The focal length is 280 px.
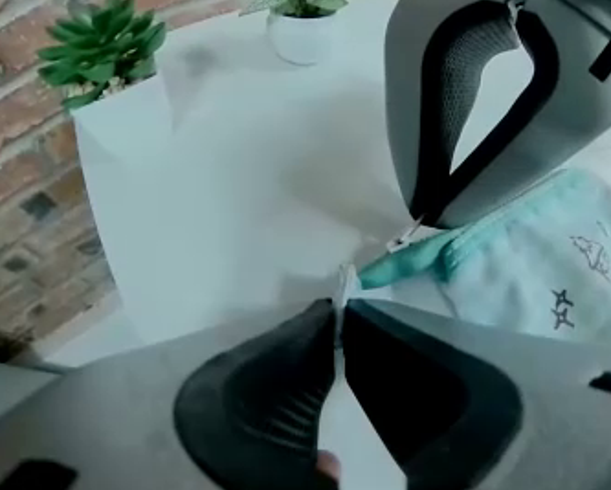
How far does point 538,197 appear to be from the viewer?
0.113 m

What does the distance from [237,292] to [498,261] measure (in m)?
0.111

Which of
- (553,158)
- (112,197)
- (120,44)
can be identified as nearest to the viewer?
(553,158)

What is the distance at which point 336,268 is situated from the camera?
127 mm

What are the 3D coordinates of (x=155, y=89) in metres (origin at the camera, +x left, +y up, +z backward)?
(0.084, 0.078, -0.125)

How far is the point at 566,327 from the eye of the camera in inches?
3.30

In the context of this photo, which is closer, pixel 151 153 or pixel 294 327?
pixel 294 327

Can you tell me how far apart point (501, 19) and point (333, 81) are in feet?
0.467

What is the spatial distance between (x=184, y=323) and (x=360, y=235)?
0.288ft

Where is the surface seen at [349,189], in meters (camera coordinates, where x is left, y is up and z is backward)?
(-0.023, 0.029, -0.144)

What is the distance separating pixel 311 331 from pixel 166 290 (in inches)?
2.75

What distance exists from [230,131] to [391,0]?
322 millimetres

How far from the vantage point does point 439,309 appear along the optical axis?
11.3 centimetres

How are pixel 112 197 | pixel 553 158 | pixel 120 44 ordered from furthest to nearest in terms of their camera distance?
1. pixel 112 197
2. pixel 120 44
3. pixel 553 158

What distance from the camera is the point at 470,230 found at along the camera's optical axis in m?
0.110

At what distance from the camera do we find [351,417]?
0.104m

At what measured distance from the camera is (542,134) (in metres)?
0.067

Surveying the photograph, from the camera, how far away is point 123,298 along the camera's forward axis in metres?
0.122

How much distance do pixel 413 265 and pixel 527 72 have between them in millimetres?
273

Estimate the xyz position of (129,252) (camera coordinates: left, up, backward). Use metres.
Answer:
(0.087, -0.007, -0.130)

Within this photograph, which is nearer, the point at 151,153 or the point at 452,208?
the point at 452,208

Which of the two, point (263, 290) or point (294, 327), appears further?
point (263, 290)

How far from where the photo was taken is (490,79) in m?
0.188
